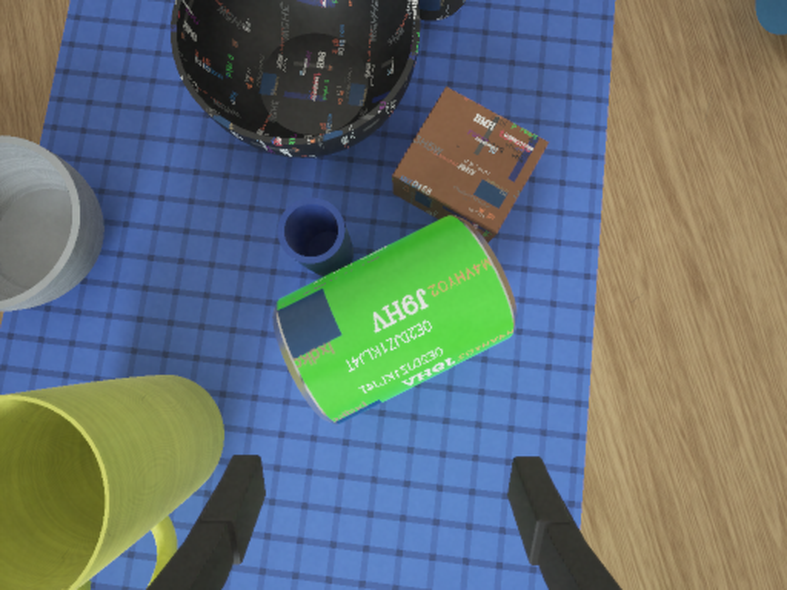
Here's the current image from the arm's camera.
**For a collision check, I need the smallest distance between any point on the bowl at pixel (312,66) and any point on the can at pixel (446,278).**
6.2 cm

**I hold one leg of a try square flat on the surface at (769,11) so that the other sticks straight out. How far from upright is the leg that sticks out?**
90 deg

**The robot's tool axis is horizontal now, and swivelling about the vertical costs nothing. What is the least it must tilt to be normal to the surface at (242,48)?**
46 deg

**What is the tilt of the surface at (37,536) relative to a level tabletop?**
89 deg

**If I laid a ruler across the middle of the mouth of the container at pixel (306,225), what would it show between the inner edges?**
2.8 cm

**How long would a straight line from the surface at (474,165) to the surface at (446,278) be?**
8.6 cm

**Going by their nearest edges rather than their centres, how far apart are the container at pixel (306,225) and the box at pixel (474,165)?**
4.0 cm

